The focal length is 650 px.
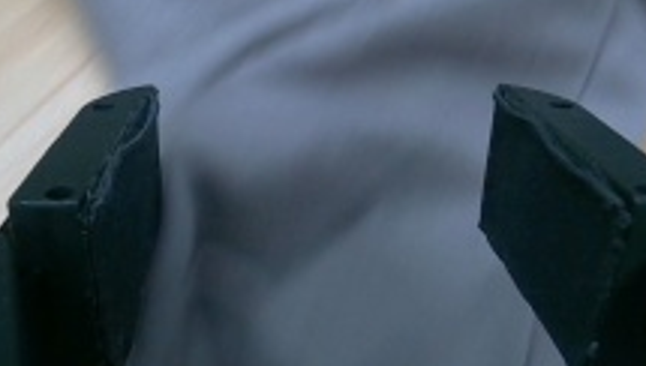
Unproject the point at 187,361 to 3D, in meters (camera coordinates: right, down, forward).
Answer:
(-0.028, 0.037, 0.134)

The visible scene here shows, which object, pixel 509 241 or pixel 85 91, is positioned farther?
pixel 85 91

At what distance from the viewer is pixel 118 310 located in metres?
0.086

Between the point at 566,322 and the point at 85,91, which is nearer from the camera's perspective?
the point at 566,322

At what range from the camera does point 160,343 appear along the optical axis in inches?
5.34

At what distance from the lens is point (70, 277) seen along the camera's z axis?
7.6cm

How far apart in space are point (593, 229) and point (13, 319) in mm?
68

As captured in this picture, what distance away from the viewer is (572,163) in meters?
0.089

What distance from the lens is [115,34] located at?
0.174m

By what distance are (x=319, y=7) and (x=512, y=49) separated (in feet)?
0.170

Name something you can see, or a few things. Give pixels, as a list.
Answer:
- grey cloth (353, 4)

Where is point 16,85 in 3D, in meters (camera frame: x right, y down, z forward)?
(-0.082, -0.026, 0.168)

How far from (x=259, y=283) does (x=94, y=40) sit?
8.3 centimetres

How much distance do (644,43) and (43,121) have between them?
0.520 ft

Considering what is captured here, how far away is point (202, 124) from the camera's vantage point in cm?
15.9

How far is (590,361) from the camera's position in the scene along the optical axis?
3.42 inches

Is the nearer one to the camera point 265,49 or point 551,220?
point 551,220

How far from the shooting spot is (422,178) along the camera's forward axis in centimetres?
15.8
